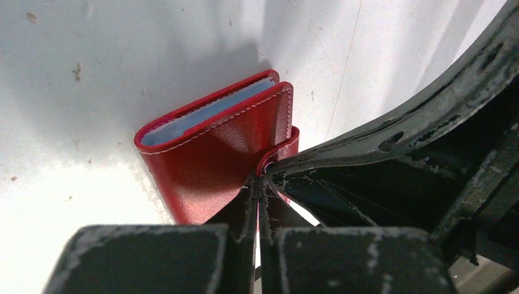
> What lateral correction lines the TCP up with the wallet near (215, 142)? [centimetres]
1.9 to the left
